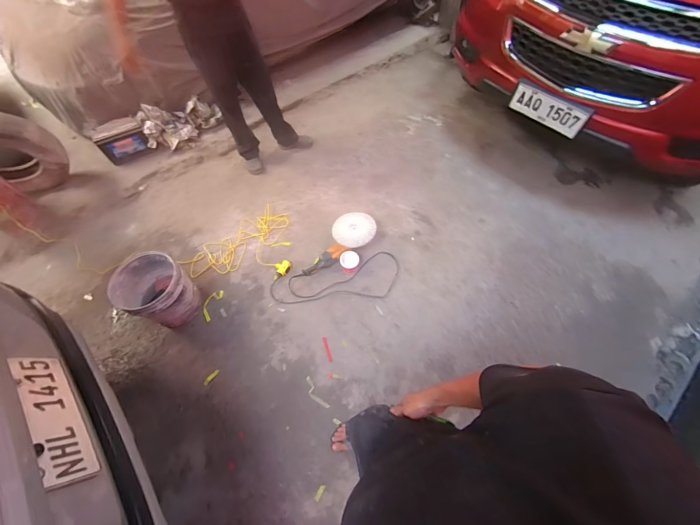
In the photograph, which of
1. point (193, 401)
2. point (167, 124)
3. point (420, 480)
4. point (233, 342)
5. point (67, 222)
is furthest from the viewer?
point (167, 124)

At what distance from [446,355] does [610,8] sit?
5.466ft

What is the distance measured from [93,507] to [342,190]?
5.598ft

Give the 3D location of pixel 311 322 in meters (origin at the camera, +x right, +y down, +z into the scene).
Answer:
(-0.198, 0.313, 1.546)

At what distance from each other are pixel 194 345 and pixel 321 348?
637 millimetres

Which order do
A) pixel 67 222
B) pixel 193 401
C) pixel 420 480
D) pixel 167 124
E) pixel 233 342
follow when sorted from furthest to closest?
pixel 167 124, pixel 67 222, pixel 233 342, pixel 193 401, pixel 420 480

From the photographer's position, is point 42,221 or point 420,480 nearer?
point 420,480

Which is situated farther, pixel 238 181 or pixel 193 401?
pixel 238 181

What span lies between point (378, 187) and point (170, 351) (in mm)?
1504

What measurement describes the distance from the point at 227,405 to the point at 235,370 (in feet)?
0.515

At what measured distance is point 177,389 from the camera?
1388 millimetres

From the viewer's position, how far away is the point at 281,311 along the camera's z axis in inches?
62.10

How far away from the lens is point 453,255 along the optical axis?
174.4 centimetres

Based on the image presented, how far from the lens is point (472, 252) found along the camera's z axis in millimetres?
1735

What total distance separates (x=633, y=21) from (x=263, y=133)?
203.3cm

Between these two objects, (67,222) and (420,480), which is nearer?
(420,480)

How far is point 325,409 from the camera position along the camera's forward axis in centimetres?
133.7

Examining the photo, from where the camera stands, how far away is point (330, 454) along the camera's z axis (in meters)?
1.250

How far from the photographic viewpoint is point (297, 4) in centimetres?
220.2

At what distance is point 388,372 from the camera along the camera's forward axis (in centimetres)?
141.7

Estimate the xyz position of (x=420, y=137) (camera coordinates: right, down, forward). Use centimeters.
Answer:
(53.2, -94.3, 224.7)

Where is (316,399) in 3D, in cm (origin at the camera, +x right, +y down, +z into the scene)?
(-15.3, 62.8, 135.8)

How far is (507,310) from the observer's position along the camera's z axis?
1.548m
